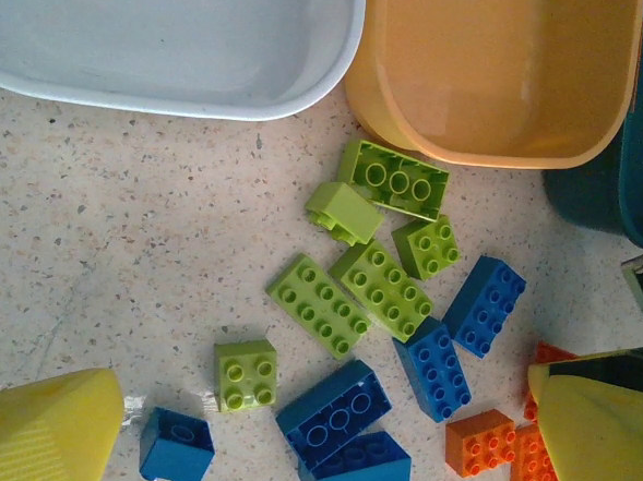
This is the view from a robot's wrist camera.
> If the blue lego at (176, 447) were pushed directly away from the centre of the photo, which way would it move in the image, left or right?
Left
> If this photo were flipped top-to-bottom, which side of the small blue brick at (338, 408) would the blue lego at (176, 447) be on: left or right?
Left
